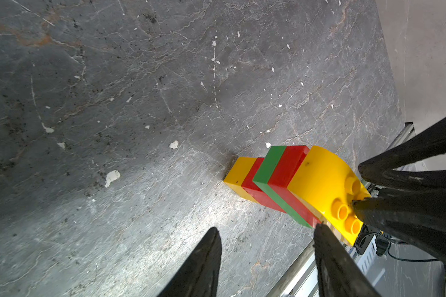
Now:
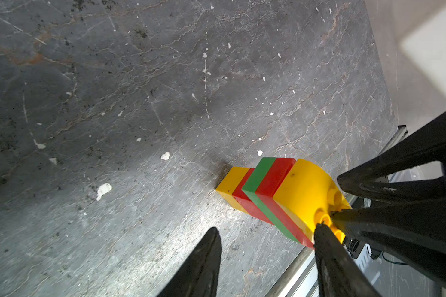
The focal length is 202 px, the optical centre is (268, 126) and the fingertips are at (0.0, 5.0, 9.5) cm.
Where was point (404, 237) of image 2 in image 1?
[437, 226]
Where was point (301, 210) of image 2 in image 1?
[316, 200]
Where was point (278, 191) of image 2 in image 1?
[292, 180]
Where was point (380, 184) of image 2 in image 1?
[405, 173]
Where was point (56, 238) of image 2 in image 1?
[65, 224]
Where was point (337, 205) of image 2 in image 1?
[356, 195]
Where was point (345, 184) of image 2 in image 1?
[367, 172]
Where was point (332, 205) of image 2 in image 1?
[351, 195]
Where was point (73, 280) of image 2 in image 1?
[81, 267]
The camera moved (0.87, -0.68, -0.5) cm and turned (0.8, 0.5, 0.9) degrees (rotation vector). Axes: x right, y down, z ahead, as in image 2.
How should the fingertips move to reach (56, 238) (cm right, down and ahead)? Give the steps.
Same point in image 1: (65, 224)
Lens distortion: small
Corrected for the turn = (65, 224) rotated by (-0.8, -0.5, -0.9) degrees = (62, 232)
Parallax in x = 62 - 56 = 6 px, too small to triangulate
Depth: about 14.6 cm
Right of the camera: about -15.3 cm
Down from the camera: about 7.6 cm
From the fingertips = (right, down, depth) - fingertips = (-15.3, 7.6, 14.6) - (0.0, 5.0, 9.5) = (-15.3, 2.6, 5.1) cm
Between the fingers? no
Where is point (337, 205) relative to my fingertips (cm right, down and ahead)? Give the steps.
Same point in image 1: (356, 195)
Lens distortion: small
Corrected for the turn = (356, 195) rotated by (-0.8, -0.5, -0.9) degrees = (355, 197)
Parallax in x = 355 - 337 = 18 px
Pixels from centre = 355 - 268 = 87 px
Depth = (focal length * move right - pixels from centre * move ahead) / parallax = (202 * 0.87 - 87 * (-0.5)) / 18 = (175.74 - (-43.5)) / 18 = 219.24 / 18 = 12.2 cm
Right of the camera: about 4.2 cm
Down from the camera: about 4.5 cm
From the fingertips = (right, down, depth) - fingertips = (4.2, 4.5, 12.2) - (0.0, 5.0, 9.5) = (4.2, -0.5, 2.7) cm
Between the fingers? no
